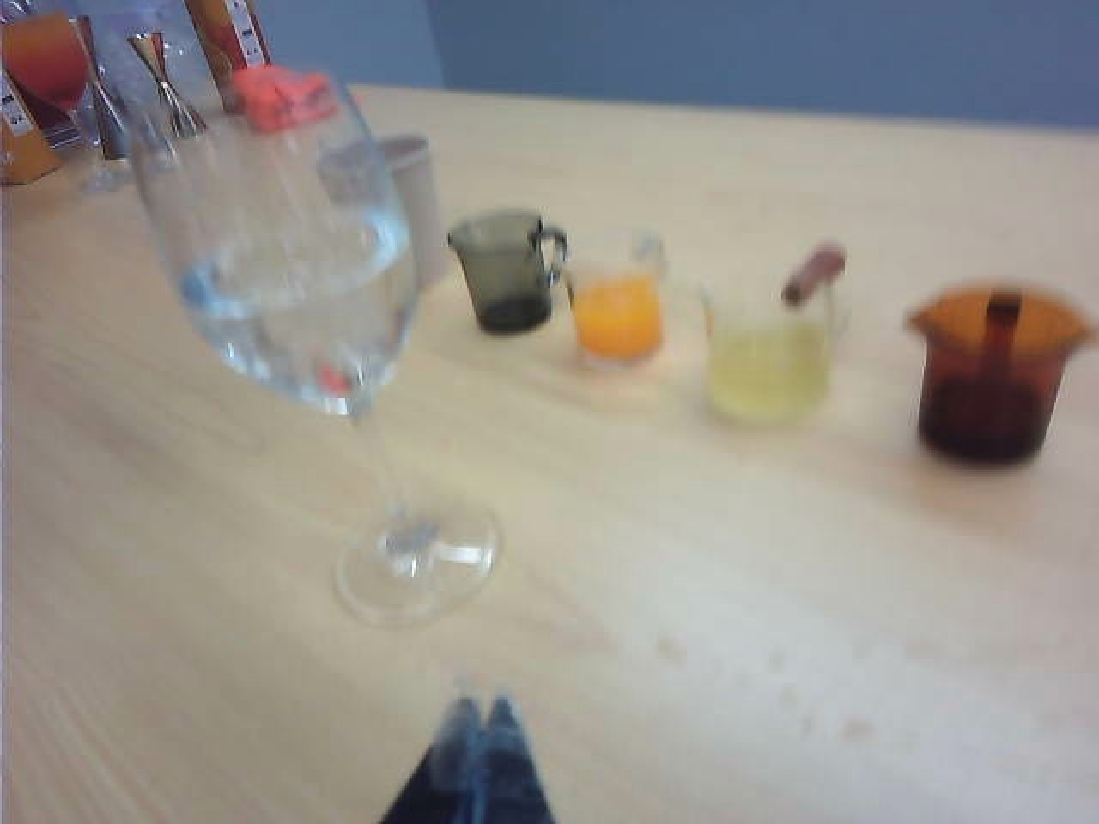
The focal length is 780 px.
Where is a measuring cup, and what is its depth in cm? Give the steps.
Position in the image: (1001, 342)
Edges: (999, 287), (1007, 461)
Span in the image = √((1007 − 999)² + (461 − 287)²) = 174 px
Actual span ≈ 7.4 cm
Distance = focal length × actual span ÷ span in the image = 780 × 7.4 ÷ 174 = 33.2 cm
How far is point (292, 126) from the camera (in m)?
0.230
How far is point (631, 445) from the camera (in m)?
0.383
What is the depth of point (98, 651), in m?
0.331
